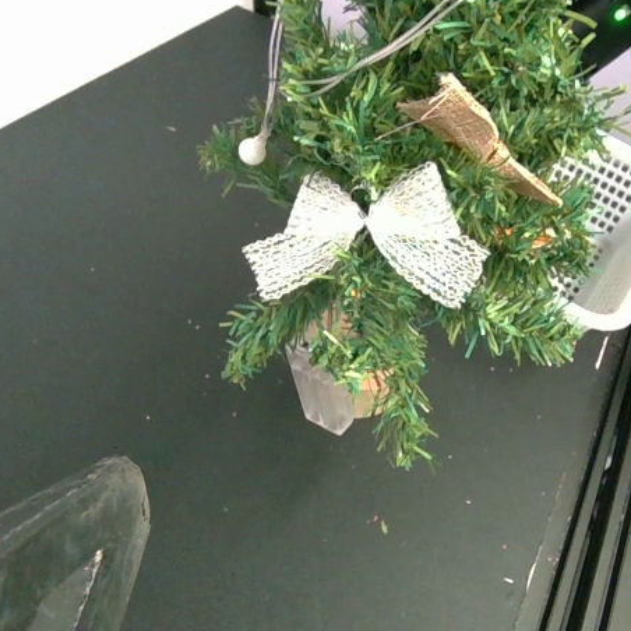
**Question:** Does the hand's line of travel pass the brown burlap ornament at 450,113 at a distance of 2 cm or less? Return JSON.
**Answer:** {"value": false}

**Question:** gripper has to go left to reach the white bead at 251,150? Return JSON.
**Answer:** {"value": true}

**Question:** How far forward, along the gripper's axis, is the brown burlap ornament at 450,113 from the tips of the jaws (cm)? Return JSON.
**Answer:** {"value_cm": 14.6}

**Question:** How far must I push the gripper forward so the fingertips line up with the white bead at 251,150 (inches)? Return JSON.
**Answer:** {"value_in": 9.8}

